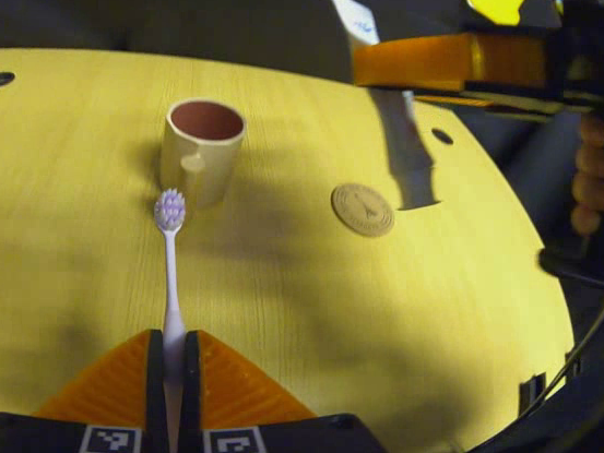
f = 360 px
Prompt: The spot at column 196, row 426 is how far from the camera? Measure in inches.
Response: 2.8 inches.

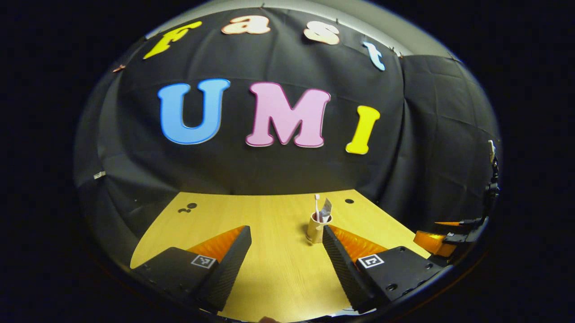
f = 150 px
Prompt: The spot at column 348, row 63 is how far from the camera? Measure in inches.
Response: 18.1 inches.

